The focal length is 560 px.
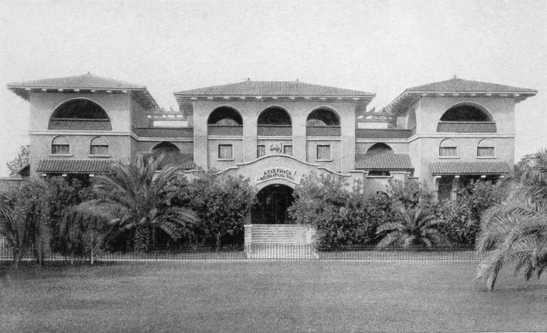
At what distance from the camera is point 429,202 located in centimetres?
3147

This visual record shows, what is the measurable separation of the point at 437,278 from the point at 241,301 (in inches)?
337

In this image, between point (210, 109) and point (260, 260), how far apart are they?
16.4 metres

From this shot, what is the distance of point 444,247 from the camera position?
31.0m

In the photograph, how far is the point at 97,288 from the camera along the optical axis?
17.4 m

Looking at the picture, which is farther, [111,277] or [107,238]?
[107,238]

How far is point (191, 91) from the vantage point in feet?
131

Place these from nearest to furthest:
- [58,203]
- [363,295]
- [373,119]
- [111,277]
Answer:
[363,295] → [111,277] → [58,203] → [373,119]

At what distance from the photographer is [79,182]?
33.4 meters

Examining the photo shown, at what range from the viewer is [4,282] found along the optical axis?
18.7m

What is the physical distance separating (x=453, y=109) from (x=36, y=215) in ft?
99.4

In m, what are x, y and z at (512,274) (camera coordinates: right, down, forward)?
(9.21, 4.15, 21.48)

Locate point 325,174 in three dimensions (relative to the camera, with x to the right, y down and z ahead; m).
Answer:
(3.29, 0.51, 35.34)

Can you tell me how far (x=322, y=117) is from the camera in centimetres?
4269

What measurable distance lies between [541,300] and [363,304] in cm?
481

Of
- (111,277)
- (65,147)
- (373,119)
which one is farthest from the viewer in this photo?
(373,119)

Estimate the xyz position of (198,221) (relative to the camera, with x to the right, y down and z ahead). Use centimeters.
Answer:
(-400, 292, 2959)

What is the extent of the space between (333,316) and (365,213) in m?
18.1

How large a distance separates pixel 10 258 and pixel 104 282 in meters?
9.53

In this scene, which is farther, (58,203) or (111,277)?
(58,203)

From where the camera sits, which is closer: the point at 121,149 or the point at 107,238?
the point at 107,238

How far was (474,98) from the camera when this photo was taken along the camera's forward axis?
3981 cm

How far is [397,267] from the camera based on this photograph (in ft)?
77.9
